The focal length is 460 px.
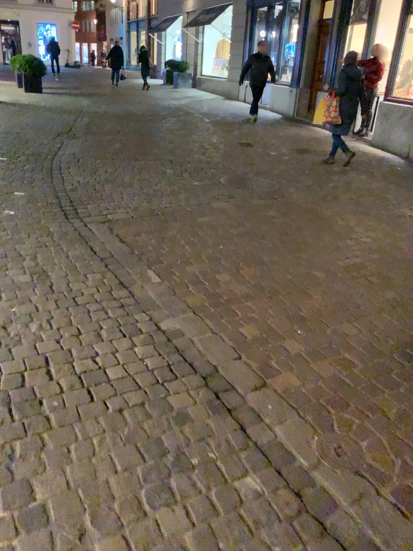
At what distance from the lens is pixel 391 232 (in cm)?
416

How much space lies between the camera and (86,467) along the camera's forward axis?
61.9 inches

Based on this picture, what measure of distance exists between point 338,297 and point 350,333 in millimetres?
428

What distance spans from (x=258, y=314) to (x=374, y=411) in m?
0.87

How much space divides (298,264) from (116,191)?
2.22 meters

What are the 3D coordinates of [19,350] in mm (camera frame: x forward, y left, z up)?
(2137, 871, -380)

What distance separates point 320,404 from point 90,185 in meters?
3.61

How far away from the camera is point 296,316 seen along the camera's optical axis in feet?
8.65

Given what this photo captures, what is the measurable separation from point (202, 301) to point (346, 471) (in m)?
1.31

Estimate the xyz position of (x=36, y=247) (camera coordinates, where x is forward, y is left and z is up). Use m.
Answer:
(3.26, 1.21, 0.16)

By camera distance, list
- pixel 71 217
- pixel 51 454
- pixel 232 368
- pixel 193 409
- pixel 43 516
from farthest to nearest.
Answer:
pixel 71 217
pixel 232 368
pixel 193 409
pixel 51 454
pixel 43 516

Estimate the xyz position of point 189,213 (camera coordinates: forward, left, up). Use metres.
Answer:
(4.20, 0.15, 0.52)

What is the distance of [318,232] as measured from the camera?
4.00m

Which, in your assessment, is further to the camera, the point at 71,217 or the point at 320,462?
the point at 71,217

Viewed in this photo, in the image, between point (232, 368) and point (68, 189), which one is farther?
point (68, 189)

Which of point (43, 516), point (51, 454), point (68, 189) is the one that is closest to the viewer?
point (43, 516)

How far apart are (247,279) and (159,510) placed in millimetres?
1765

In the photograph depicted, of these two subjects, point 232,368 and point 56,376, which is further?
point 232,368

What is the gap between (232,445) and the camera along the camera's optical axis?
1735 mm

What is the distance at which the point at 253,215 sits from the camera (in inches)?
168

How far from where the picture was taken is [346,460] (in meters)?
1.71

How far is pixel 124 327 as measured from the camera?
2.41 meters

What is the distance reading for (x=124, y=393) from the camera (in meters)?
1.94
